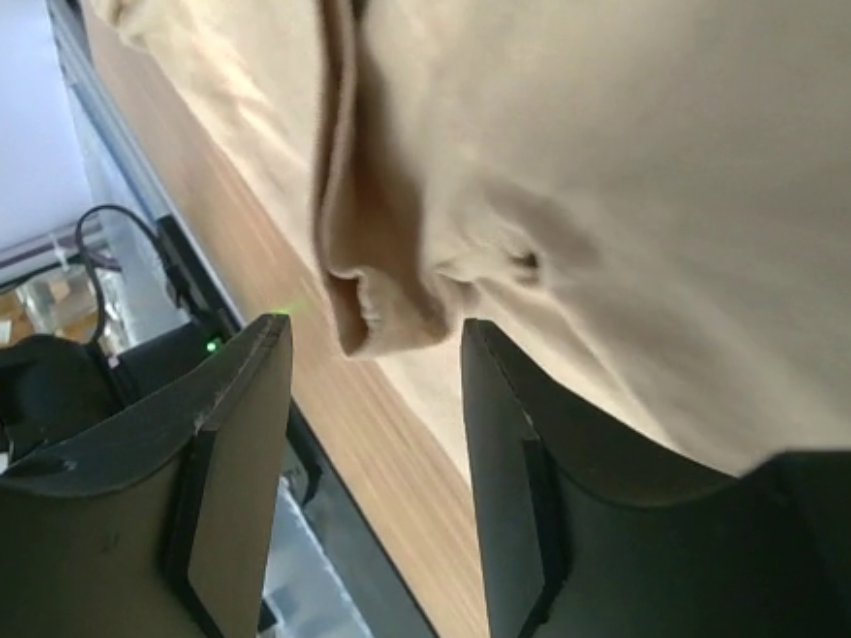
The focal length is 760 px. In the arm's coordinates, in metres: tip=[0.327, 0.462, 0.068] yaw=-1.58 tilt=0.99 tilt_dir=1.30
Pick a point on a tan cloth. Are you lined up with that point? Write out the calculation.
Tan cloth: pixel (644, 92)
Where the gripper would land if it went straight down: (507, 264)
Error right in the image ~ 0.018 m
Error up in the image ~ 0.046 m
Image right, in the arm's axes = (cos(yaw), sin(yaw)) = (cos(-1.58), sin(-1.58)) = (-0.009, -1.000)
Image up, in the arm's axes = (-sin(yaw), cos(yaw)) = (1.000, -0.009)
Move = error right * image right + error up * image up = 0.018 * (-0.009, -1.000) + 0.046 * (1.000, -0.009) = (0.046, -0.018) m
Goal = tip + move = (0.327, 0.462) + (0.046, -0.018) = (0.373, 0.444) m
Length of the move = sqrt(0.046**2 + (-0.018)**2) = 0.049 m
Lined up (within 0.02 m)? 0.049 >= 0.02, so no
